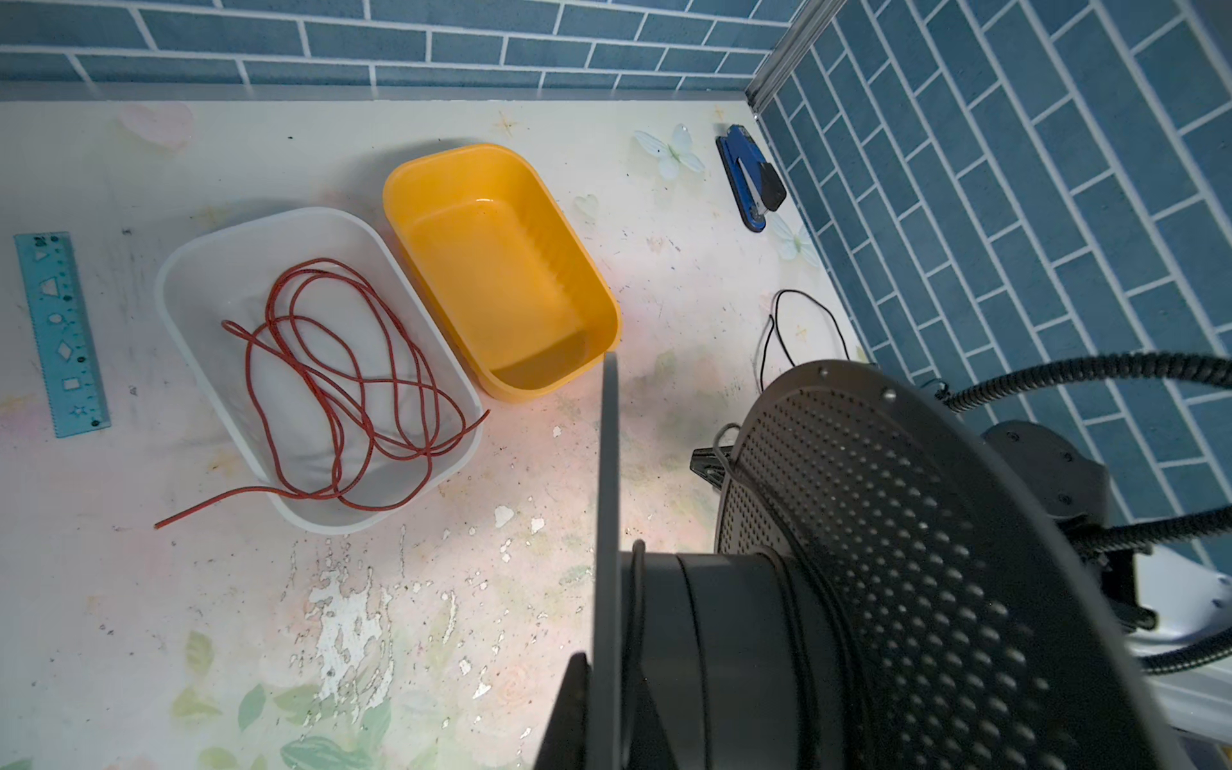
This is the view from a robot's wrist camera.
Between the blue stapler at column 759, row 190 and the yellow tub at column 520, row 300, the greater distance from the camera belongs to the blue stapler.
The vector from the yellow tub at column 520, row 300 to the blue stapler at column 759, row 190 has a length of 41.2 cm.
